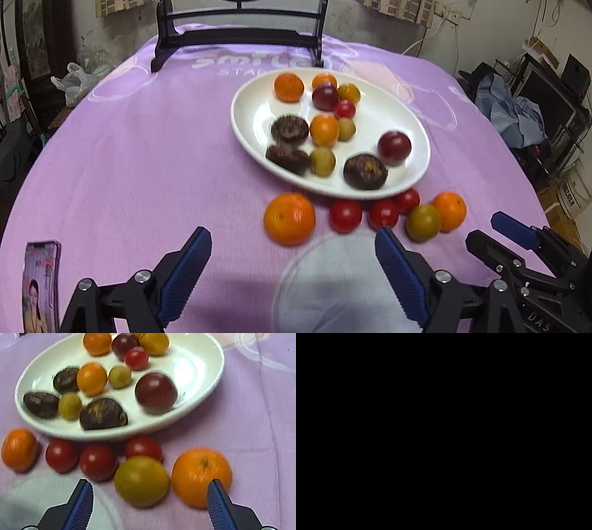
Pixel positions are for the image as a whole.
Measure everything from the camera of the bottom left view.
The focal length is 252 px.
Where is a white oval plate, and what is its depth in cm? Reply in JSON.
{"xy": [190, 363], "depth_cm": 31.2}
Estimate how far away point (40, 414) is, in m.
0.25
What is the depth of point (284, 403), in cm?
24.5
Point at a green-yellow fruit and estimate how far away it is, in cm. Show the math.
Location: (141, 481)
Opposite edges: (124, 461), (161, 501)
Span in pixels = sqrt((161 - 124)**2 + (501 - 461)**2) = 54 px
Real span ~ 4.0 cm
Depth = focal length * real span / span in pixels = 252 * 4.0 / 54 = 18.7 cm
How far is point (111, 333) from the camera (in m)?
0.38
